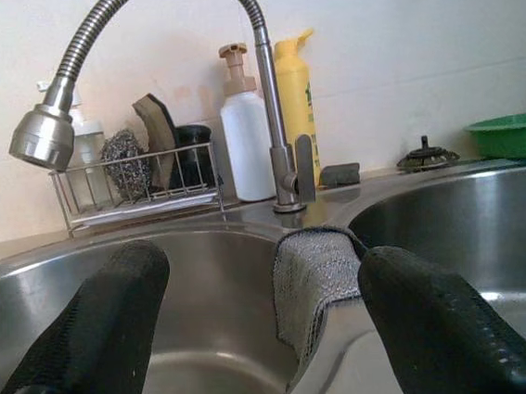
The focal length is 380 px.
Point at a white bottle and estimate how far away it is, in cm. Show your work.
Pixel: (243, 113)
Endpoints: (230, 45), (260, 200)
Size in pixels = sqrt((260 - 230)^2 + (200 - 45)^2) = 158 px
True size ≈ 19.2 cm
Depth = focal length * true size / size in pixels = 380 * 19.2 / 158 = 46.2 cm
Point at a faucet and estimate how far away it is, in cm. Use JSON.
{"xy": [44, 135], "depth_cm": 26.5}
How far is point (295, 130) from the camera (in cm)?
47.8
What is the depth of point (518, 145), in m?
0.441
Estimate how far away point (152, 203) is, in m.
0.473
